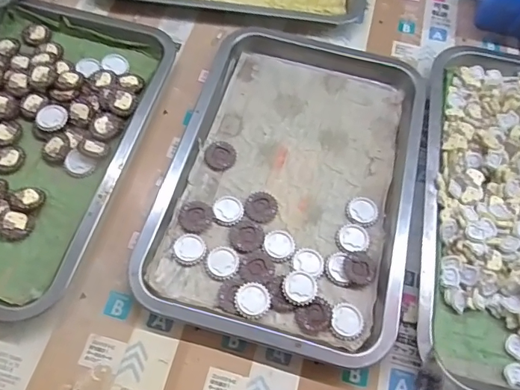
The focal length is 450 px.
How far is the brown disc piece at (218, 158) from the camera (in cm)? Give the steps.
Edges: (203, 156), (236, 156)
Actual size ~ 3.0 cm
Size in pixels = 236 - 203 = 33 px
Depth = focal length * actual size / size in pixels = 450 * 3.0 / 33 = 40.9 cm
